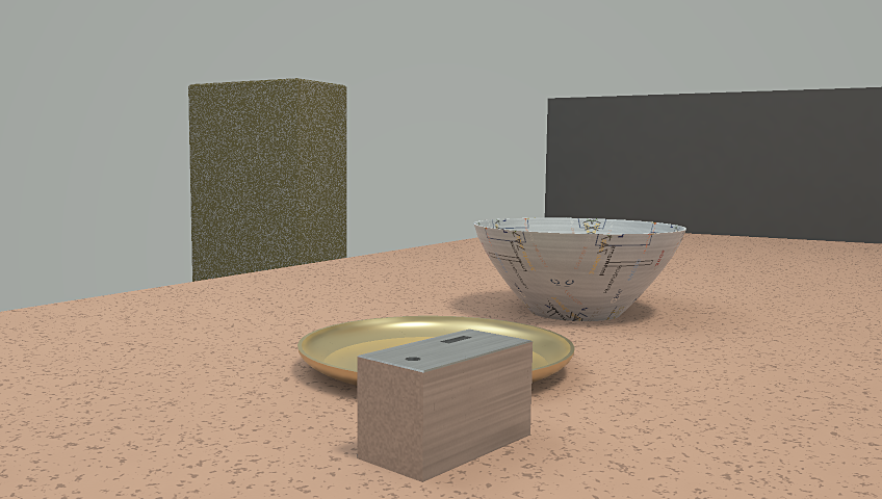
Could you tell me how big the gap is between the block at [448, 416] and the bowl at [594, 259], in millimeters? 176
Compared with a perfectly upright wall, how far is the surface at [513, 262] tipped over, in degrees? 32
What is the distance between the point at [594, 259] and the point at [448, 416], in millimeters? 242
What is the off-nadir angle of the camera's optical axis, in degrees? 84
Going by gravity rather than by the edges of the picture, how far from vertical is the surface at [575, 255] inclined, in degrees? 27
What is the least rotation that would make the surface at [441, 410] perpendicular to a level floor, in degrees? 0
